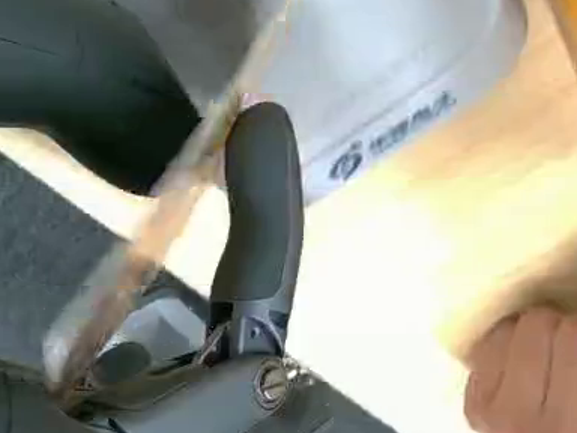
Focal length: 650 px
**Which is the more distant of the sensor @ 382,44 and point 24,193?**
point 24,193

**What's the camera's distance to point 350,109? (in m) Just the number.**
0.166

**Based on this photo, what's the distance between the sensor @ 382,44 and point 24,193? (in m) Just the number.**
1.104

**What distance separates point 328,361 from the camera? (in m) Just the number.**
0.287

**Measure how far point 431,293 and point 134,331 are from each other. (in m) Just the number.**
1.186

**How far from the camera would you say point 431,293 is? (in m) Just the number.**
0.273

